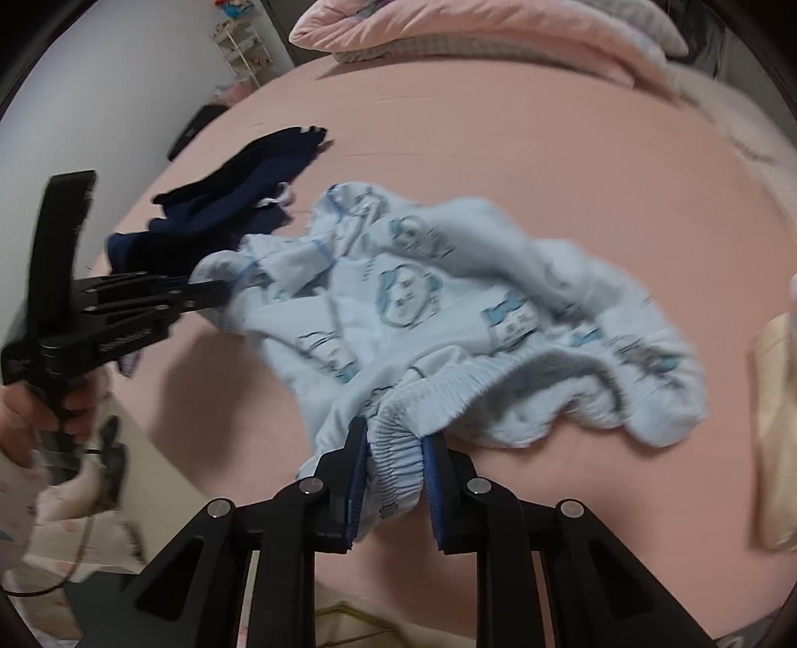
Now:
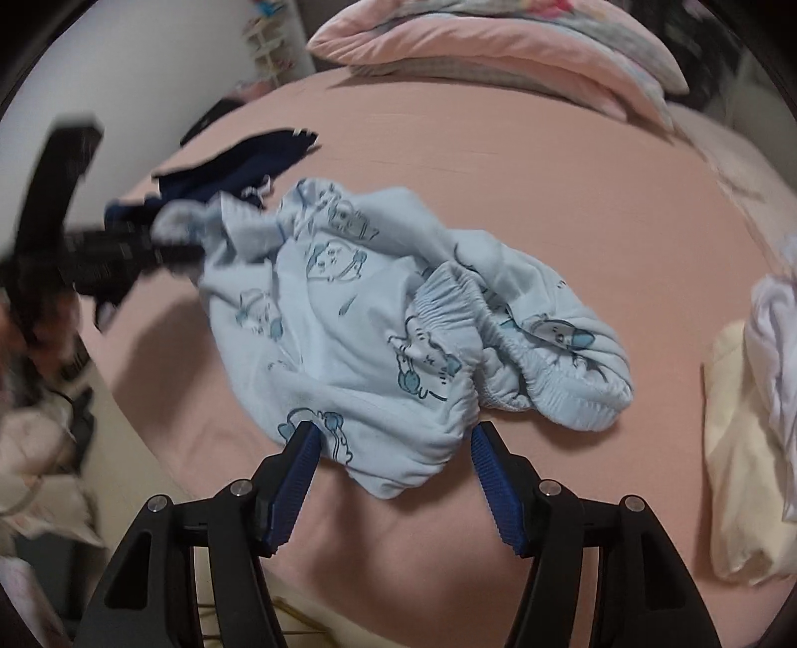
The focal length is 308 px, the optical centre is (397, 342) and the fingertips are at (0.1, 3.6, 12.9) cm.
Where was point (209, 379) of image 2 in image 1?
[272, 422]
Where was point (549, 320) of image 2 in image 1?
[643, 344]
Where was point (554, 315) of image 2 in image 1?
[647, 337]
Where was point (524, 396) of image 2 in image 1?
[615, 416]
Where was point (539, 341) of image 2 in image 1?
[628, 360]
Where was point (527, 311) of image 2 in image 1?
[616, 327]
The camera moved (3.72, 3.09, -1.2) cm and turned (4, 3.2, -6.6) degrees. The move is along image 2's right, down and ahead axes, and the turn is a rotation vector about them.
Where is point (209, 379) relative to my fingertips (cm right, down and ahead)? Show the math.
In image 1: (272, 422)
Lens distortion: large, but it has little effect on this depth
With the camera's turn undone = (272, 422) rotated by (-4, -3.2, 6.6) degrees = (239, 431)
Parallax in y = 431 − 379 = 52 px
Pixels from centre = 431 − 342 = 89 px
Depth = (focal length × move down − pixels from centre × move ahead) ÷ parallax = (308 × 3.09 − 89 × (-1.2)) ÷ 52 = (951.72 − (-106.8)) ÷ 52 = 1058.52 ÷ 52 = 20.4 cm
Right of the camera ≈ -14.5 cm
Down from the camera ≈ 2.8 cm
Offset = (right, down, depth) − fingertips = (-14.5, 2.8, 20.4) − (0.1, 3.6, 12.9) = (-14.6, -0.8, 7.5) cm
Would closing now pinch that exact spot? no
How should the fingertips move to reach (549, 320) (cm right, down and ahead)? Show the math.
In image 1: (643, 344)
Lens distortion: too large to triangulate
Depth by eye ≈ 12.4 cm
Right of the camera ≈ 6.7 cm
Down from the camera ≈ -1.0 cm
Offset = (right, down, depth) − fingertips = (6.7, -1.0, 12.4) − (0.1, 3.6, 12.9) = (6.6, -4.6, -0.5) cm
Would closing now pinch that exact spot? no
